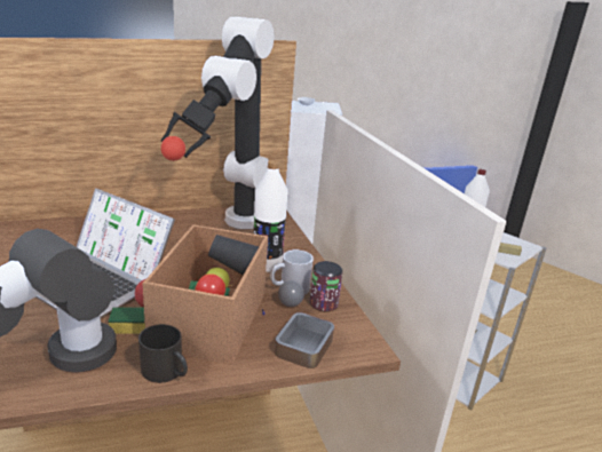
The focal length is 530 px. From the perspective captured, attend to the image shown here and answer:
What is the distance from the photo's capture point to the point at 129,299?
130.6 cm

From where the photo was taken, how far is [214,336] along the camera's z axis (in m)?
1.115

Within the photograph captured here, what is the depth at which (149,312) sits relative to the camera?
1.120 metres

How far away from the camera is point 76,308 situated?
1003 mm

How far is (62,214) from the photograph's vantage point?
1710mm

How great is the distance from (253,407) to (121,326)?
124.5cm

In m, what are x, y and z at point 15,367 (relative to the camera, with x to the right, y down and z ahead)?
(-0.598, 0.298, 1.061)

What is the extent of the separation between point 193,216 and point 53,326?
694 millimetres

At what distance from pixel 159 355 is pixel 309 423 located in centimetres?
136.6

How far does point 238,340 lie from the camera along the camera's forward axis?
1.168 meters

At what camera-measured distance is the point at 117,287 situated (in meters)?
1.344

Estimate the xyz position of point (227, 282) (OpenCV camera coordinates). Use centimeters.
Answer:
(-17.7, 13.5, 126.6)

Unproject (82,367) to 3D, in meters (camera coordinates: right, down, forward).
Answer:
(-0.452, 0.295, 1.064)

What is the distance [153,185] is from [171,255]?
62.8 cm

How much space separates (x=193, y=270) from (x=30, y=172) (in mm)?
675

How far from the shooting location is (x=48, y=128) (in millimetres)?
1583

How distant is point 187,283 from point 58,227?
1.903 feet

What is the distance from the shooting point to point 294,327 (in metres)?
1.273
